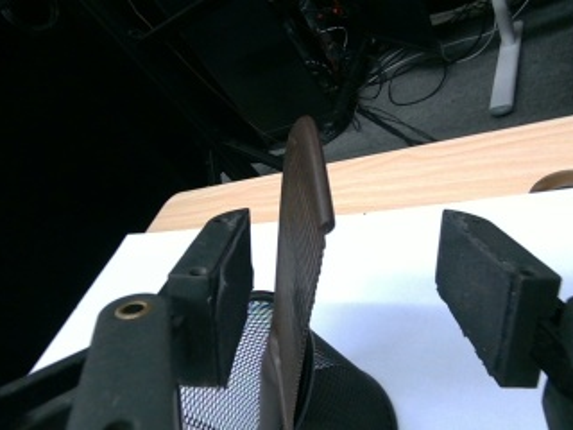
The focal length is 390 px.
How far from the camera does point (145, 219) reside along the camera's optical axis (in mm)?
1442

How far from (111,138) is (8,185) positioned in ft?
1.147

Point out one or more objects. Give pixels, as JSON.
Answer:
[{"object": "black mesh cup", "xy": [337, 398]}, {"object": "brown comb", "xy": [298, 260]}]

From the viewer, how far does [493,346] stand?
0.075 meters

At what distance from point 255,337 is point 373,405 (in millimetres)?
72

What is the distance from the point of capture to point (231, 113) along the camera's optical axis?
4.988 feet

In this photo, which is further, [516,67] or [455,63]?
[455,63]

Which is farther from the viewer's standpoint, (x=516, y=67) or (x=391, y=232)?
(x=516, y=67)

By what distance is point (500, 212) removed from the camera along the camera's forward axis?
0.839 ft

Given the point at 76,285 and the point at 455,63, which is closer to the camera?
the point at 76,285

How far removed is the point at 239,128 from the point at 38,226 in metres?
0.764

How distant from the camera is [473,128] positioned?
1.228 metres

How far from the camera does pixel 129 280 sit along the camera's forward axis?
49.7 cm

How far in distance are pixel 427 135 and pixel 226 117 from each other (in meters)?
0.756

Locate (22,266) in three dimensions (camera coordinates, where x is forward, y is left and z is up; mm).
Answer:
(1118, 725, -141)

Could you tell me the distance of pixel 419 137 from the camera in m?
1.350

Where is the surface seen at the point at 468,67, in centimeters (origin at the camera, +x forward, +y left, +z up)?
(144.9, -70.2, 57.0)

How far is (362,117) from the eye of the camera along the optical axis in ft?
5.377
